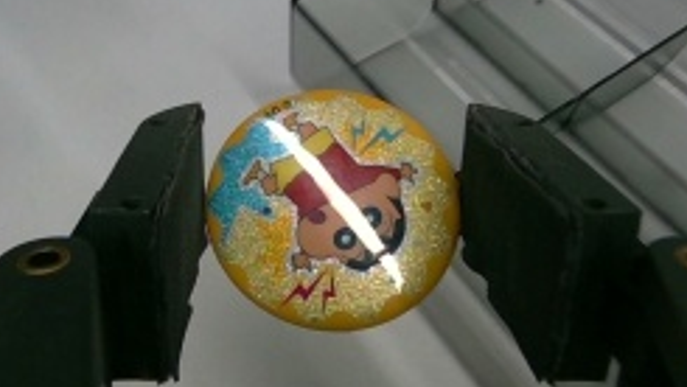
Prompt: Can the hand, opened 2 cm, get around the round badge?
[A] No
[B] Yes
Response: A

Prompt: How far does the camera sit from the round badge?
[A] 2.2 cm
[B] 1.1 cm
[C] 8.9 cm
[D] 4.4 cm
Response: C

